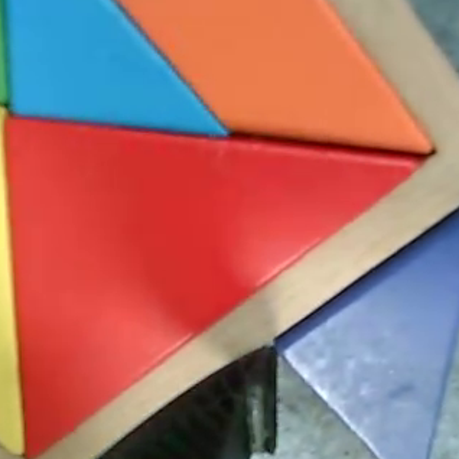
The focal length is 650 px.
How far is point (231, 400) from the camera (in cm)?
10.6
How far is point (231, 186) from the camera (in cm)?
10.8
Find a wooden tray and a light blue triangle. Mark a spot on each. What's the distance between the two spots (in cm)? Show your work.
Wooden tray: pixel (449, 198), depth ≈ 11.1 cm
Light blue triangle: pixel (80, 52), depth ≈ 10.0 cm
Offset across the image ≈ 6.3 cm
Depth offset = 11.1 − 10.0 = 1.1 cm
Straight-line distance = √(offset across the image² + depth offset²) = √(6.3² + 1.1²) = 6.4 cm
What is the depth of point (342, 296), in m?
0.118
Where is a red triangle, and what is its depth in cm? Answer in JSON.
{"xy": [160, 253], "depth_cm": 11.2}
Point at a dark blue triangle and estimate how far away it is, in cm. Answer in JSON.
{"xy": [399, 332], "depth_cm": 12.1}
